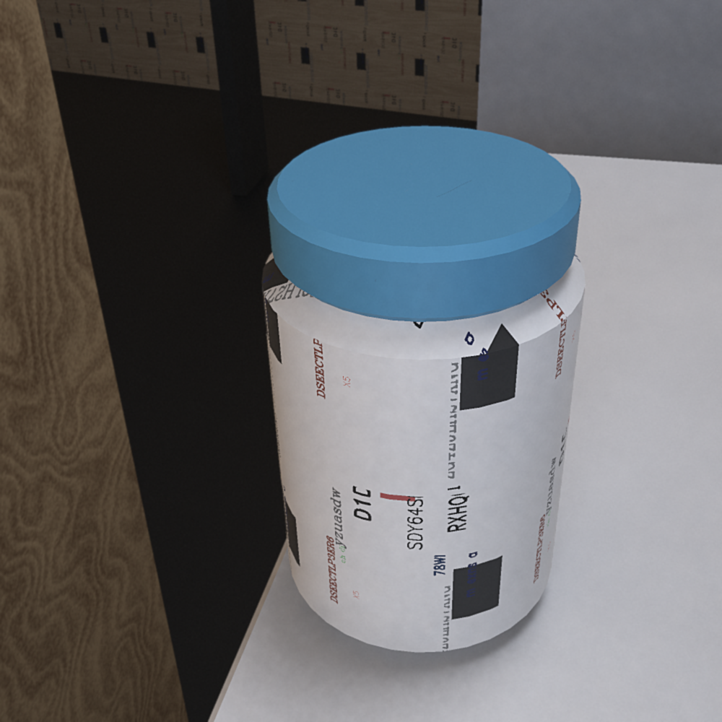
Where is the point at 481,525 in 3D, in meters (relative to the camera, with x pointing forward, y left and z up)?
(0.195, -0.025, -0.034)

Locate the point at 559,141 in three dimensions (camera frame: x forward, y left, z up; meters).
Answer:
(0.634, -0.131, 0.146)

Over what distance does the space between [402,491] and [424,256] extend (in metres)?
0.051

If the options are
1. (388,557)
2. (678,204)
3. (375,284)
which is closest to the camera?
(375,284)

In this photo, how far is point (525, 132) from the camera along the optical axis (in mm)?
636

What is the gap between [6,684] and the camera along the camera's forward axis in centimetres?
54.4

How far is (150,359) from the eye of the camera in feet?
5.930

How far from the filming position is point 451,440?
180mm

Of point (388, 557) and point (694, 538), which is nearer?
point (388, 557)

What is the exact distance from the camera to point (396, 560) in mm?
199

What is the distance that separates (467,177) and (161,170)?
2.476 m

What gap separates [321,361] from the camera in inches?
7.01

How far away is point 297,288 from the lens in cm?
18.3

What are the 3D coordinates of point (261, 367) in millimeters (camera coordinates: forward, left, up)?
(1775, 184, -11)

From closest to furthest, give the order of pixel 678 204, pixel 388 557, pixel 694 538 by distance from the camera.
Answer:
pixel 388 557 < pixel 694 538 < pixel 678 204

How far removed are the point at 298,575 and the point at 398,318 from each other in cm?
8.4

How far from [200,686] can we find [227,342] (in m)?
0.790

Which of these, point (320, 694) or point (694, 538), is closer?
point (320, 694)

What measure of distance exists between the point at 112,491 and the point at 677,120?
0.443m

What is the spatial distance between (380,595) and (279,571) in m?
0.045

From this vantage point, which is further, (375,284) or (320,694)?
(320,694)

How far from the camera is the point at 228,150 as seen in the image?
2.334 meters

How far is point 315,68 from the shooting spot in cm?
290.7
